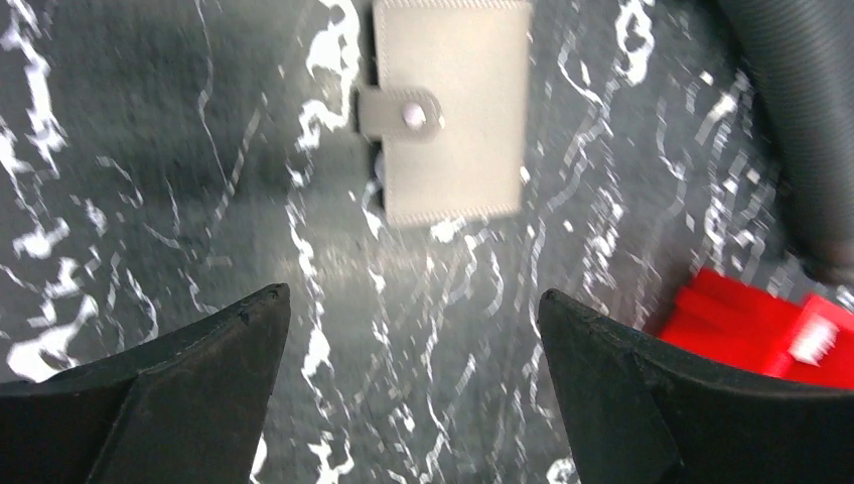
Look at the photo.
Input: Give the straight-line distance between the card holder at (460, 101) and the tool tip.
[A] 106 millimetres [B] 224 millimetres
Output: A
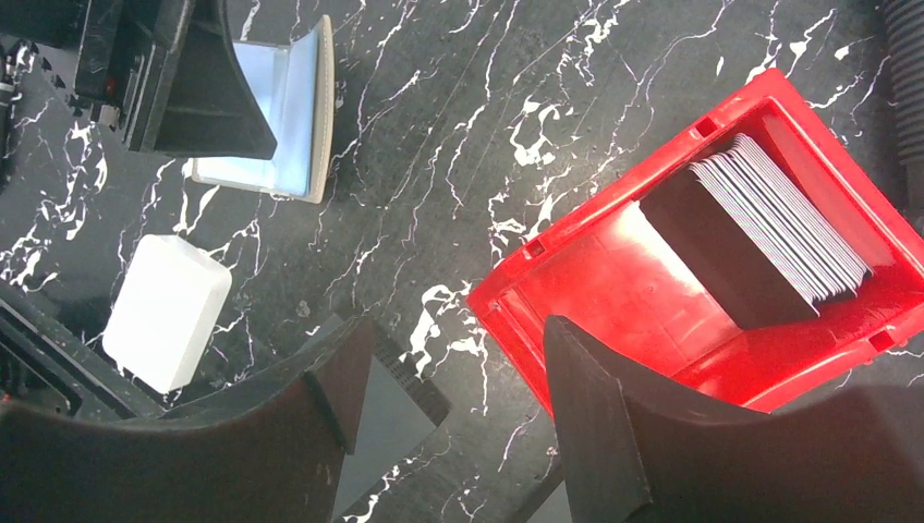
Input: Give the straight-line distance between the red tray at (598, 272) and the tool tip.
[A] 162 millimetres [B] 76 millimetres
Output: A
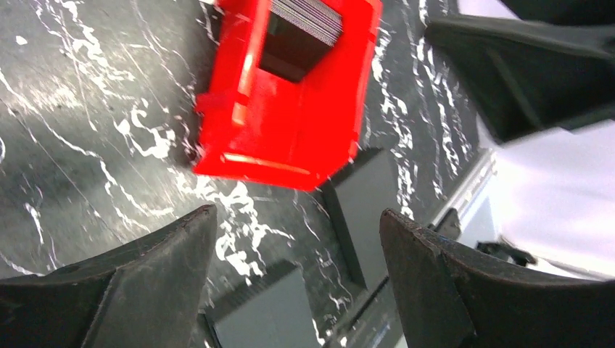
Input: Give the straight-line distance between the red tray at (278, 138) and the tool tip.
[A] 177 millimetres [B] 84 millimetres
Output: A
